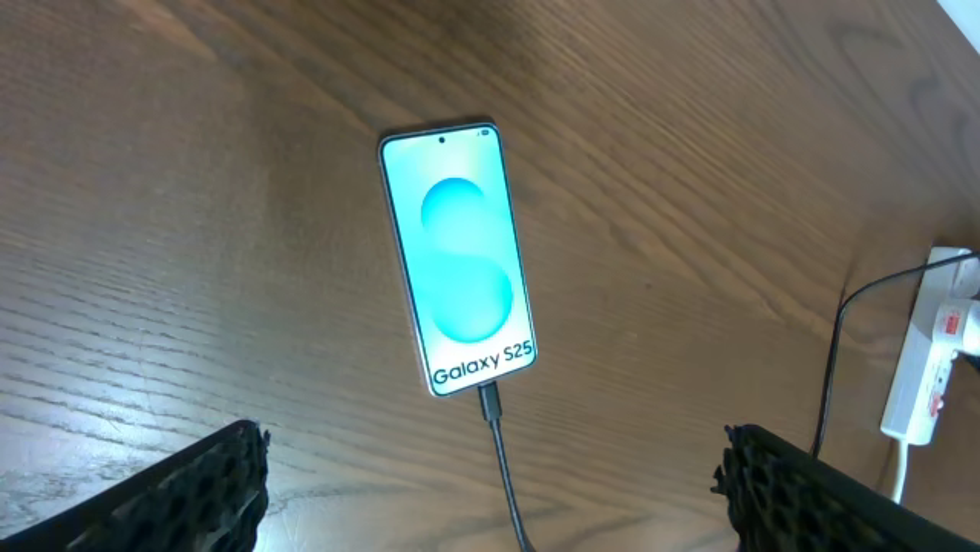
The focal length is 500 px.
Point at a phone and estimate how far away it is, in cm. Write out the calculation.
Location: (444, 170)
Edge pixels: (436, 129), (486, 380)
Span in the image = √((486 − 436)² + (380 − 129)²) = 256 px
True span ≈ 14.4 cm
Depth = focal length × true span / span in the image = 500 × 14.4 / 256 = 28.1 cm
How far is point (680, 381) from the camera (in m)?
0.375
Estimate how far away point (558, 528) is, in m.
0.338
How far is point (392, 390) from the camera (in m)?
0.277
